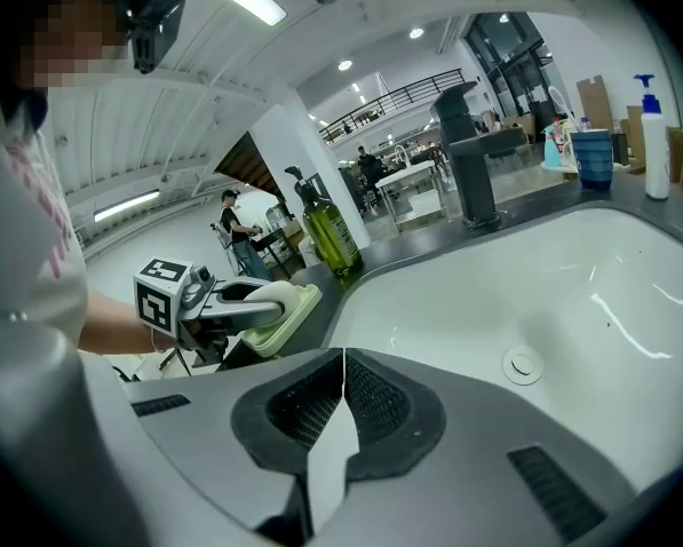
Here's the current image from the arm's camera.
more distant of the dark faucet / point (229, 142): point (229, 142)
